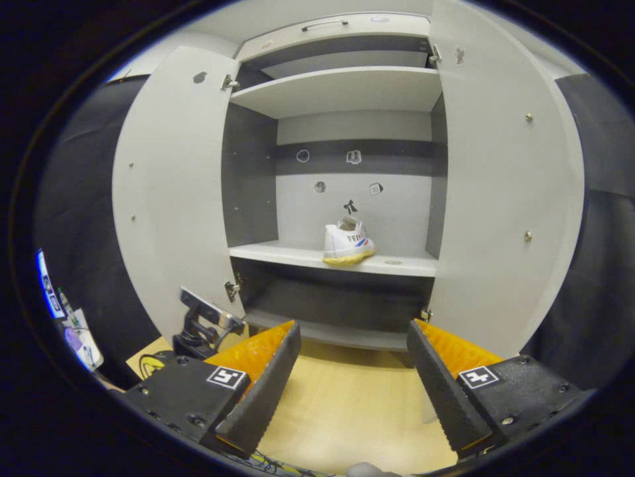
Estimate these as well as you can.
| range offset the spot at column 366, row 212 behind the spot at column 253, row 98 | 21.5 cm |
